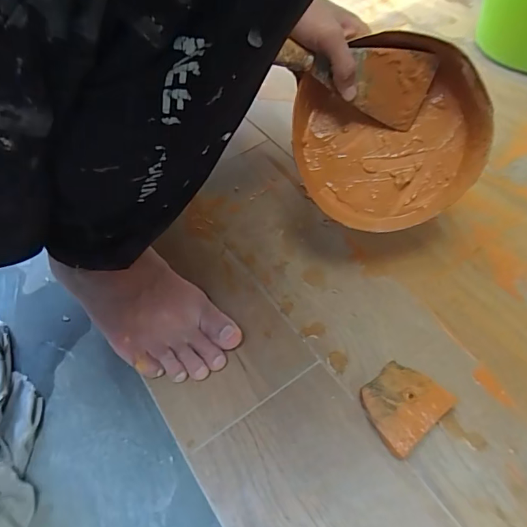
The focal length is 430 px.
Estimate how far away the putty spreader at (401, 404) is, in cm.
38.1
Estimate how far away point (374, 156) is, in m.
0.402
